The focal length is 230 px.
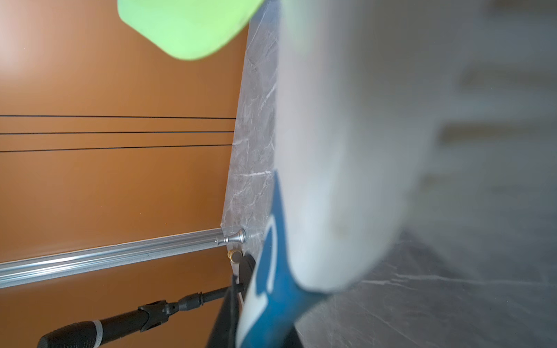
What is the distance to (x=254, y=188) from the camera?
46.7cm

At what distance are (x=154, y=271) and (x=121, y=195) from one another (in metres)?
0.244

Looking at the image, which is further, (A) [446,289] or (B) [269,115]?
(B) [269,115]

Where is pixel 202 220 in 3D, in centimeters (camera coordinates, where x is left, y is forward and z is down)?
(25.0, 73.5, 14.0)

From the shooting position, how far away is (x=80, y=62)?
372 millimetres

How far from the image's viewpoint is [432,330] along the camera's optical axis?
6.99 inches

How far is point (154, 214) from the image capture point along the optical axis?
2.100 ft

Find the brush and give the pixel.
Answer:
[344,141]

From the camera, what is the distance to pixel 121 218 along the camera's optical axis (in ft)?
1.975

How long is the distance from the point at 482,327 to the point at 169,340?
0.639 metres

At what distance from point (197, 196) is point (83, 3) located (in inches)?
18.34

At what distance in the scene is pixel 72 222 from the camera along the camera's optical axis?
548 millimetres

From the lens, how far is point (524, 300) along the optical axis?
13.5 cm

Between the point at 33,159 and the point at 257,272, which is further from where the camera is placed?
the point at 33,159

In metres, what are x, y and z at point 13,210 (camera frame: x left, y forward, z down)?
(0.600, 0.468, 0.077)

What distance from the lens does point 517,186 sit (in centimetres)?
13.2

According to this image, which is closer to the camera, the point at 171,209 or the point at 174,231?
the point at 171,209

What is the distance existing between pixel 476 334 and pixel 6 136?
688mm
